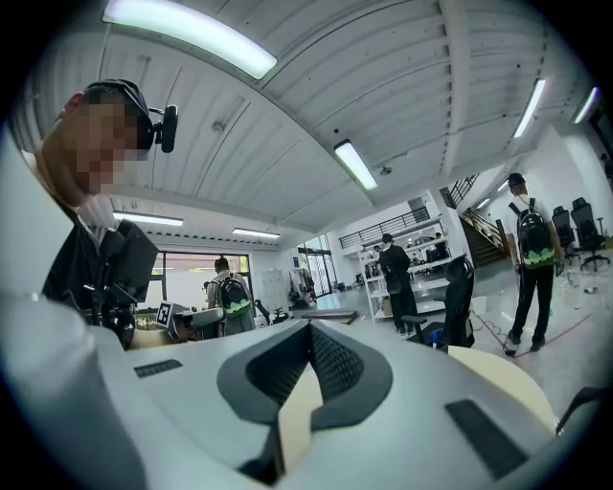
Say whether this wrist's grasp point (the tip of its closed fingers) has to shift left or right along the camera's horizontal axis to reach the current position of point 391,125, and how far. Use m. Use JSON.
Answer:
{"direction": "right", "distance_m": 1.079}

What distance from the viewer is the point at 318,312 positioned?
4373 millimetres

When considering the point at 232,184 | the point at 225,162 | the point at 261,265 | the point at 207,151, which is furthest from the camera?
the point at 261,265

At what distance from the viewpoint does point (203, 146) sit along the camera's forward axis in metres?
1.245

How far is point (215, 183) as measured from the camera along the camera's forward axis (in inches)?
72.69

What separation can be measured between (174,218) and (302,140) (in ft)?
7.394

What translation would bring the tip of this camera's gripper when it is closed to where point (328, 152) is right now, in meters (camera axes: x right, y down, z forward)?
(0.245, -1.220, 1.468)

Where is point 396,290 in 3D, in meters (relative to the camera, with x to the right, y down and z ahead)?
(1.439, 0.697, 2.128)

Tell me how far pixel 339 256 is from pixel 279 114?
5.289 meters

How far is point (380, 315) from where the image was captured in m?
2.810

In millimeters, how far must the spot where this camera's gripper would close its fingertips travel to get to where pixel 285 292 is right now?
5086

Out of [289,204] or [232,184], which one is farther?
[289,204]

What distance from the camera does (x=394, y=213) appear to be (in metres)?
6.647

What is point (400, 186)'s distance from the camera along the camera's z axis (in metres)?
2.865

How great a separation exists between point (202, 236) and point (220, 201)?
1.810m

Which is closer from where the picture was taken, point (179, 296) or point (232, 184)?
point (232, 184)

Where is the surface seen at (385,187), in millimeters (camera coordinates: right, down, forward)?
(1692, -1346, 2837)

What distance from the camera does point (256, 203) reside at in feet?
8.622

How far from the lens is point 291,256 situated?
5.845 metres

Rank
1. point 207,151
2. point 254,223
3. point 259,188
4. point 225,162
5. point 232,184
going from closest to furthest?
point 207,151 < point 225,162 < point 232,184 < point 259,188 < point 254,223

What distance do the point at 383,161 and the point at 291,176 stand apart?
1.513 metres

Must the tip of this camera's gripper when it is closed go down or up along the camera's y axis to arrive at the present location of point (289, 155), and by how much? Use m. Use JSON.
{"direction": "up", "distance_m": 1.286}

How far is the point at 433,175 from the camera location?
2.508 meters

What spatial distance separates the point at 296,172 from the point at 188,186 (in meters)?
1.666

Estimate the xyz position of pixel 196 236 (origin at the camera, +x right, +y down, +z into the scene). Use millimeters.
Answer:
(-3008, -305, 3339)

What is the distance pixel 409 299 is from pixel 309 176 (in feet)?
8.448

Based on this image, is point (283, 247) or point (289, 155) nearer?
point (289, 155)
